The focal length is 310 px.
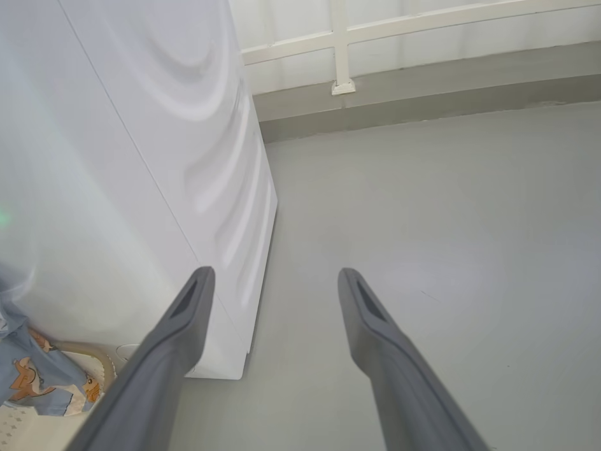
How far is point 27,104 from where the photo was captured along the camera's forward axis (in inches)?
6.82

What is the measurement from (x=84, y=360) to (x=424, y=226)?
2.058ft

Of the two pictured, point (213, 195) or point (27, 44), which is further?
point (213, 195)

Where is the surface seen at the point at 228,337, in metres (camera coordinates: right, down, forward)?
(-0.097, 0.152, 0.410)

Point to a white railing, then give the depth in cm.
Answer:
(340, 45), 98.3 cm

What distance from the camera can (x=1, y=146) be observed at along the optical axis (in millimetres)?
192

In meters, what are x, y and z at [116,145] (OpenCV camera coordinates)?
(-0.139, -0.061, 0.230)

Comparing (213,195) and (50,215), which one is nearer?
(50,215)

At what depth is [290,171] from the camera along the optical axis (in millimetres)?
911

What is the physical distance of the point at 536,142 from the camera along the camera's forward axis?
81.2 centimetres

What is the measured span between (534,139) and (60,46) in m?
0.957

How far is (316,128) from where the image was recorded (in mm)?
998

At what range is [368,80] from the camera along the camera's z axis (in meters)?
1.106

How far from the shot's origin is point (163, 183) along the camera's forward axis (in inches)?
11.38

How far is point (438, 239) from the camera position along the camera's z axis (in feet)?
2.038

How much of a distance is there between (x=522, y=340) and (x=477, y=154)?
19.85 inches

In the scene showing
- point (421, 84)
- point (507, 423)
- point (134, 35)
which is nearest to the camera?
point (134, 35)

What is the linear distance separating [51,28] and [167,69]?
0.449ft

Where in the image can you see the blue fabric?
(12, 372)
